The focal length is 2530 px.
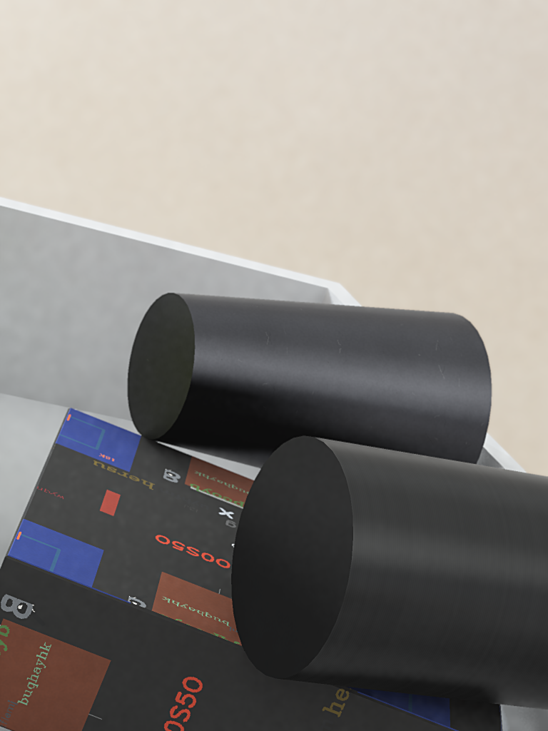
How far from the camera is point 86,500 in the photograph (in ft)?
2.477

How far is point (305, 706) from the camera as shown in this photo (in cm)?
70.5

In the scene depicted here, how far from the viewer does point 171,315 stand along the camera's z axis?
81.9cm

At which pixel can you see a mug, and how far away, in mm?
[394,573], 663 mm

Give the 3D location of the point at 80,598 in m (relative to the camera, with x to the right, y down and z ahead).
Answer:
(-0.053, 0.064, 0.699)

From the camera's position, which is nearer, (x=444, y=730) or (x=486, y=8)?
(x=444, y=730)

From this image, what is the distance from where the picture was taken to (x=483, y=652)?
0.683 metres

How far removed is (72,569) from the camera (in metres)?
0.705

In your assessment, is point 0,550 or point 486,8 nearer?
point 0,550

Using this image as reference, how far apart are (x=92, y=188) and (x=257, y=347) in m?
0.534

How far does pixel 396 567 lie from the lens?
663 millimetres

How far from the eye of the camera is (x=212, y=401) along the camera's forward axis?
2.638ft

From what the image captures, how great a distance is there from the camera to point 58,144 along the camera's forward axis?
4.350 feet

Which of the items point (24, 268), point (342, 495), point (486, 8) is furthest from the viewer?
point (486, 8)

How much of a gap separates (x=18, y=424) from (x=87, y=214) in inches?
16.20

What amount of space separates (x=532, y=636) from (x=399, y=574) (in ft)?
0.156

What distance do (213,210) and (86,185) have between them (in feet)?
0.225

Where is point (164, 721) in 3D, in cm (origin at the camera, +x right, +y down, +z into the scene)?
(-3.1, 10.0, 70.8)
